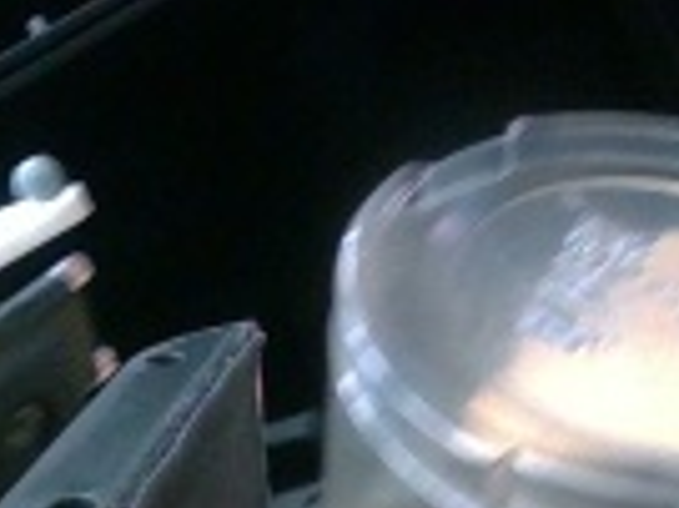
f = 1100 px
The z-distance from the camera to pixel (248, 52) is 1.30 meters.
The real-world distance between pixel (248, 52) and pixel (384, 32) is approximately 0.18 meters.
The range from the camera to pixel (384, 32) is 1.37 meters.
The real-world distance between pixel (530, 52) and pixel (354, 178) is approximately 0.31 meters.
